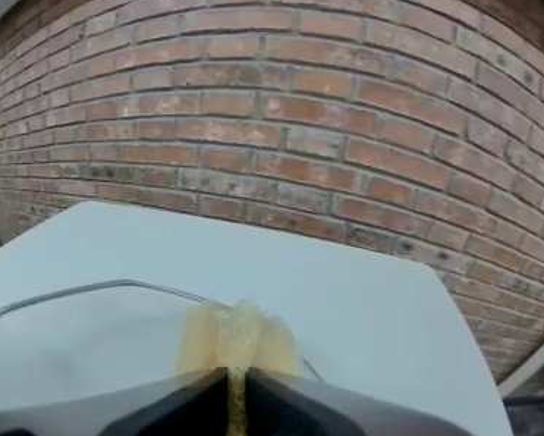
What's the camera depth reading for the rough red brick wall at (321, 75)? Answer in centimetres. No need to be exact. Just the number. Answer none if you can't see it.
41
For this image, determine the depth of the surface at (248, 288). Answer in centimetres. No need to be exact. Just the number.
27
